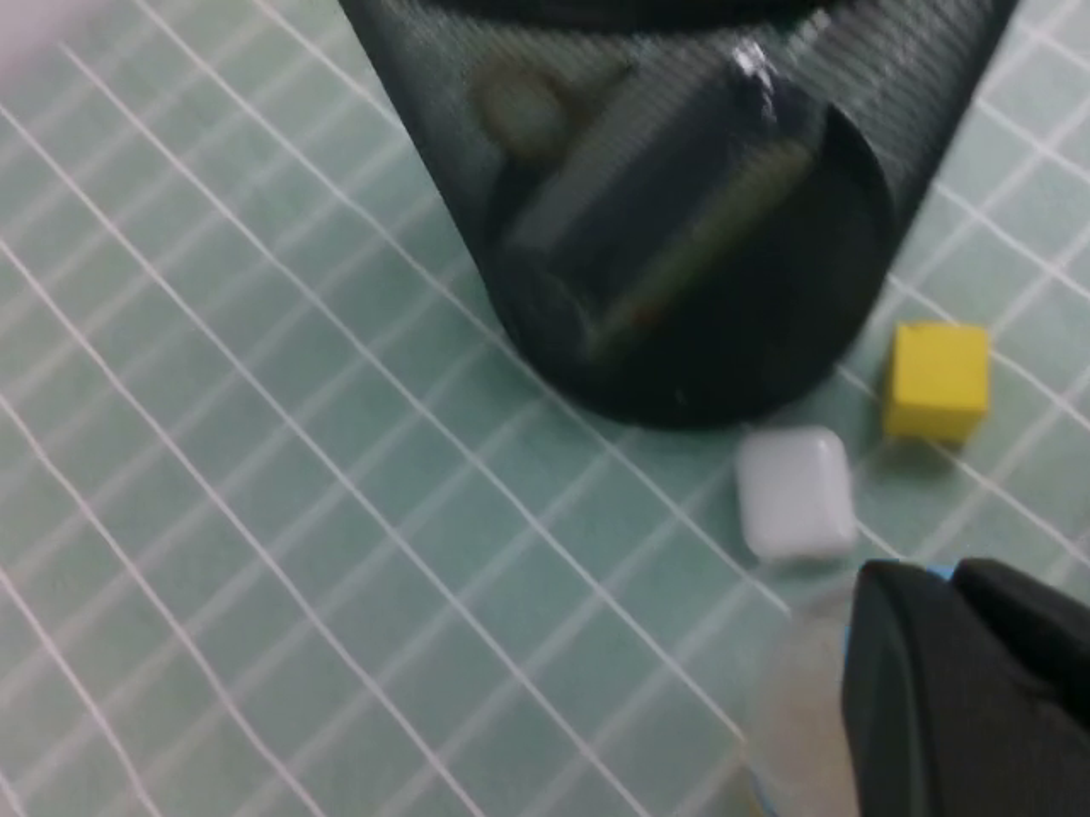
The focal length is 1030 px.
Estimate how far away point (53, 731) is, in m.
0.45
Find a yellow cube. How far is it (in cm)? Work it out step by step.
Location: (937, 399)
Edges: (933, 438), (946, 324)
Apparent size = √((946 - 933)² + (438 - 324)²) = 115 px
Physical size ≈ 4.5 cm
Depth = focal length · physical size / apparent size = 1030 · 4.5 / 115 = 40.3 cm
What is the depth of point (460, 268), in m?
0.49
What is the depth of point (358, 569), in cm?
44.7
